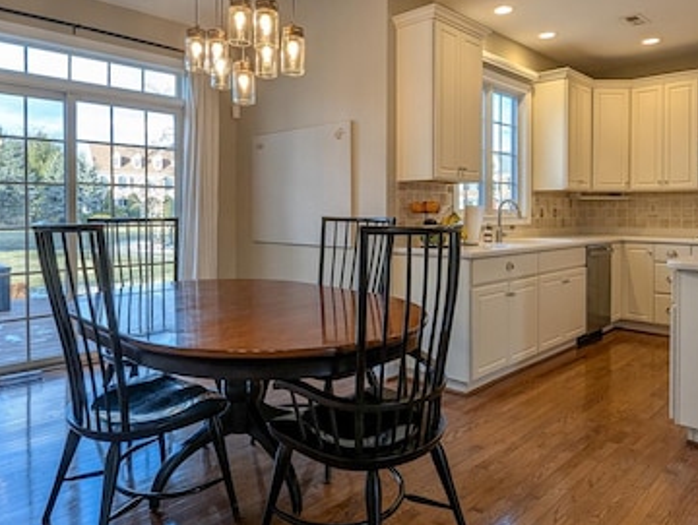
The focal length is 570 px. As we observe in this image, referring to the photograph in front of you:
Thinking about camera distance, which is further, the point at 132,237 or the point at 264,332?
the point at 132,237

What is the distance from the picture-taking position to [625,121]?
5595mm

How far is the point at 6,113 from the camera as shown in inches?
149

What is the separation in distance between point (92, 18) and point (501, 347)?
364 cm

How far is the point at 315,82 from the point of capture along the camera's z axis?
14.2 feet

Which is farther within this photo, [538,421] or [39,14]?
[39,14]

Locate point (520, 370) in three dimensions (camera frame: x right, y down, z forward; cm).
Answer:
(122, 77, 405)

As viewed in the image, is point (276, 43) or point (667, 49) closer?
point (276, 43)

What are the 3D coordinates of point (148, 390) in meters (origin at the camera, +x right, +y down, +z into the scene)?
(-0.76, 0.48, 2.19)

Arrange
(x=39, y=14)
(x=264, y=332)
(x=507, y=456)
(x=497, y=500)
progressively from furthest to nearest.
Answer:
1. (x=39, y=14)
2. (x=507, y=456)
3. (x=497, y=500)
4. (x=264, y=332)

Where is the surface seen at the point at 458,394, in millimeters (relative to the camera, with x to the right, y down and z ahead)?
(685, 817, 3563)

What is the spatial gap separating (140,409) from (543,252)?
3.12 m

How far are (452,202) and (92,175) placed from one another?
2717mm

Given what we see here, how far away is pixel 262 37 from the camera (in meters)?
2.32

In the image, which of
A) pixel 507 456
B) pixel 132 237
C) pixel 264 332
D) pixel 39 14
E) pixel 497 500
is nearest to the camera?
pixel 264 332

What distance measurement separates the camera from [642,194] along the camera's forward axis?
19.1 feet

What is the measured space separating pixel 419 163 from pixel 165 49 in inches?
86.6

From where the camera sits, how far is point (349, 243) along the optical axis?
400 cm

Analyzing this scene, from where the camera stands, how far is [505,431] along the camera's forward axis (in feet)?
9.77

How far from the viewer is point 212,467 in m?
2.58

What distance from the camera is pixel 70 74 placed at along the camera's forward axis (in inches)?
159

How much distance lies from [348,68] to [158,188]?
179 cm

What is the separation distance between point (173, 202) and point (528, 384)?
3.05 m
